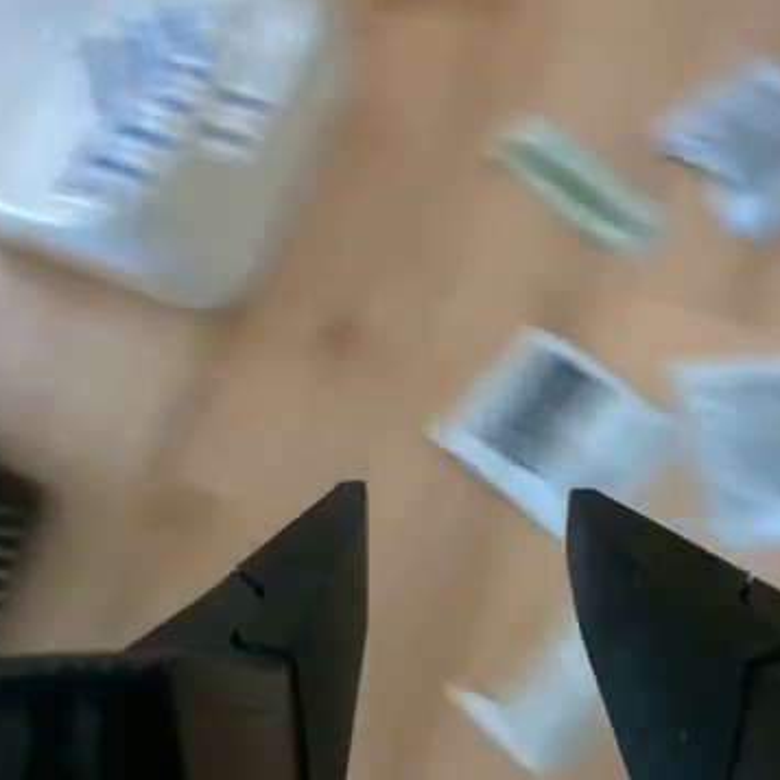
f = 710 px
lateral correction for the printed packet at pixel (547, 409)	right
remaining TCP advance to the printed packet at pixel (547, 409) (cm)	11
